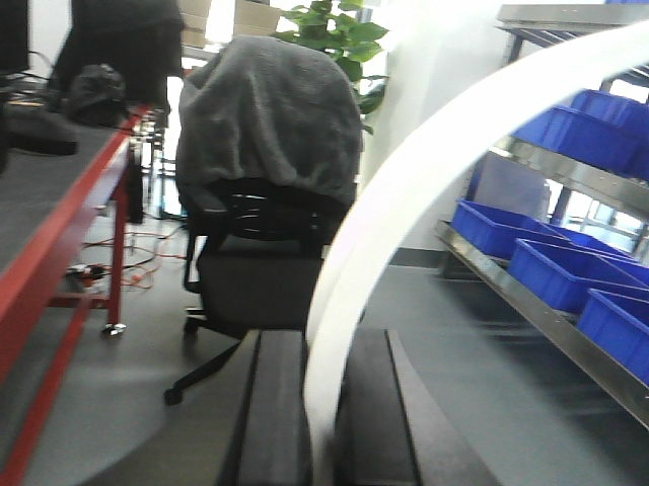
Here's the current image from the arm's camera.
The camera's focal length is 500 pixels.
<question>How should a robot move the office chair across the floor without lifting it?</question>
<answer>Push it gently on its wheels</answer>
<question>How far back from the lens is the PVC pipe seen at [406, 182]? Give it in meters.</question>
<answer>roughly 0.08 m</answer>
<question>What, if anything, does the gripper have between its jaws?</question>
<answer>The gripper appears to be holding a long, curved white tube.</answer>
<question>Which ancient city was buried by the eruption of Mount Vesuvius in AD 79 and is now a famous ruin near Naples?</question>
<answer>Pompeii</answer>
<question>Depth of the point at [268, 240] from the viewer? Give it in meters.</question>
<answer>roughly 1.80 m</answer>
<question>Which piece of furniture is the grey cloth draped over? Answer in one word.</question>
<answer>Chair</answer>
